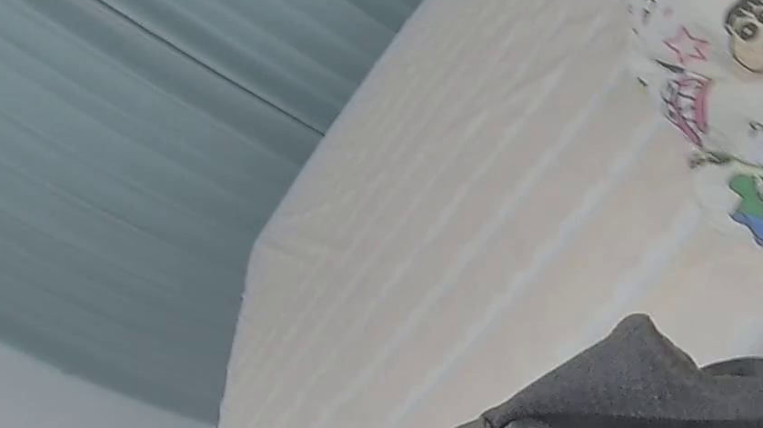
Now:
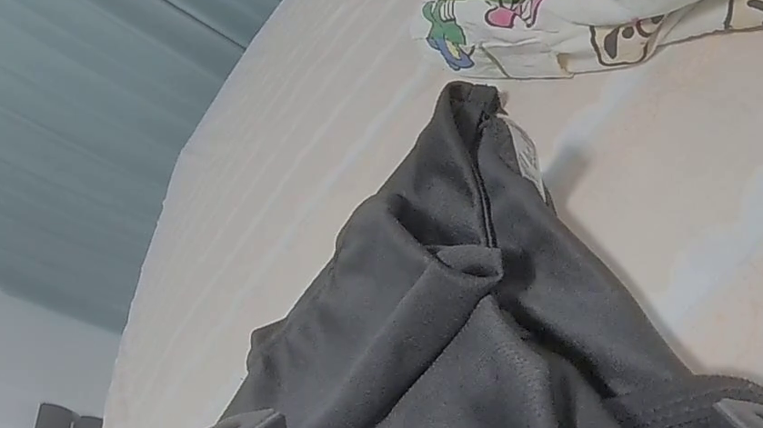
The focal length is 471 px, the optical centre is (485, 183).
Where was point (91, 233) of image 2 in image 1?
[154, 315]
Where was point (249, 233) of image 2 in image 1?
[427, 386]
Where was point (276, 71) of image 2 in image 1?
[394, 175]
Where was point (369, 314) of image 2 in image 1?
out of view
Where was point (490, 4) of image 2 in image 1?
out of view
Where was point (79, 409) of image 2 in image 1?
out of view
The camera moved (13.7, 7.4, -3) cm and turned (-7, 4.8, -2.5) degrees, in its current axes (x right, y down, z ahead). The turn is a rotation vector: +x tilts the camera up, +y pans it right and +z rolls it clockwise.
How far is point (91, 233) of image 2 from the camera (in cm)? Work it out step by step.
Match in image 1: (154, 315)
Lens distortion: too large to triangulate
Estimated depth: about 160.9 cm
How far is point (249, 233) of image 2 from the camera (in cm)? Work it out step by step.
Match in image 1: (427, 386)
Lens distortion: too large to triangulate
Estimated depth: about 41.8 cm
